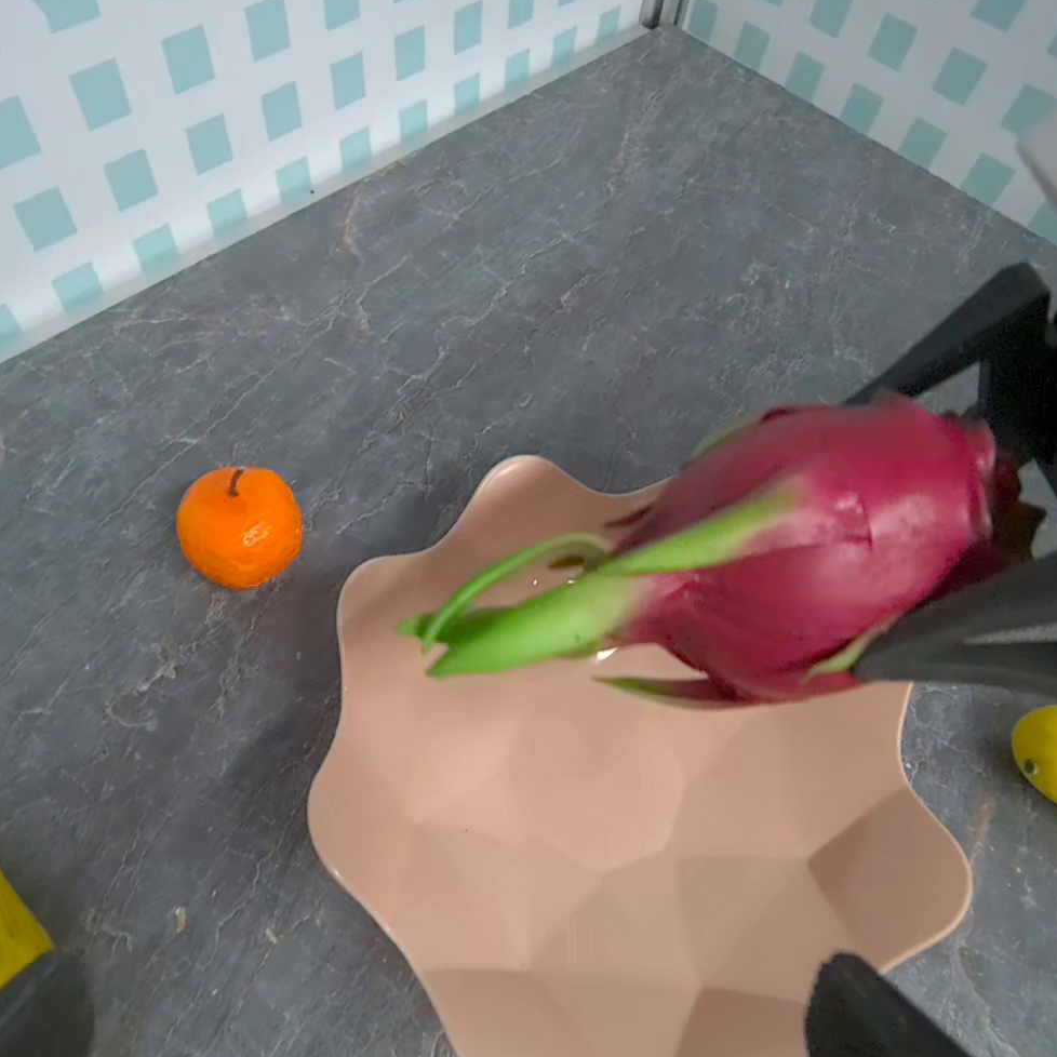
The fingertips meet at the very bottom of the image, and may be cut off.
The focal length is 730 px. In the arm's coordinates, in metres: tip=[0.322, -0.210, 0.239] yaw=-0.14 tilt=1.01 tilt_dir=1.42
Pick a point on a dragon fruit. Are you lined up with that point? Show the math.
Dragon fruit: at (838, 511)
Going straight down, the gripper lands at: (426, 1040)
Offset right in the image ≈ 0.108 m
Offset up in the image ≈ 0.110 m
Image right, in the arm's axes = (cos(yaw), sin(yaw)) = (cos(-0.14), sin(-0.14)) = (0.990, -0.140)
Image up, in the arm's axes = (-sin(yaw), cos(yaw)) = (0.140, 0.990)
Move = offset right × image right + offset up × image up = 0.108 × (0.990, -0.140) + 0.110 × (0.140, 0.990) = (0.122, 0.094) m
Target = tip + move = (0.322, -0.210) + (0.122, 0.094) = (0.444, -0.116) m
Distance to move = √(0.122² + 0.094²) = 0.154 m
Lined up (within 0.02 m)? 0.154 ≥ 0.02, so no
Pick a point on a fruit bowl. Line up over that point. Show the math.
Fruit bowl: at (615, 863)
Going straight down, the gripper lands at: (426, 1040)
Offset right in the image ≈ 0.083 m
Offset up in the image ≈ 0.063 m
Image right, in the arm's axes = (cos(yaw), sin(yaw)) = (cos(-0.14), sin(-0.14)) = (0.990, -0.140)
Image up, in the arm's axes = (-sin(yaw), cos(yaw)) = (0.140, 0.990)
Move = offset right × image right + offset up × image up = 0.083 × (0.990, -0.140) + 0.063 × (0.140, 0.990) = (0.091, 0.051) m
Target = tip + move = (0.322, -0.210) + (0.091, 0.051) = (0.413, -0.159) m
Distance to move = √(0.091² + 0.051²) = 0.104 m
Lined up before moving (within 0.02 m)? 0.104 ≥ 0.02, so no
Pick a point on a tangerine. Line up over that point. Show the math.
Tangerine: at (240, 516)
Going straight down, the gripper lands at: (426, 1040)
Offset right in the image ≈ -0.092 m
Offset up in the image ≈ 0.206 m
Image right, in the arm's axes = (cos(yaw), sin(yaw)) = (cos(-0.14), sin(-0.14)) = (0.990, -0.140)
Image up, in the arm's axes = (-sin(yaw), cos(yaw)) = (0.140, 0.990)
Move = offset right × image right + offset up × image up = -0.092 × (0.990, -0.140) + 0.206 × (0.140, 0.990) = (-0.062, 0.217) m
Target = tip + move = (0.322, -0.210) + (-0.062, 0.217) = (0.260, 0.007) m
Distance to move = √((-0.062)² + 0.217²) = 0.226 m
Lined up before moving (within 0.02 m)? 0.226 ≥ 0.02, so no
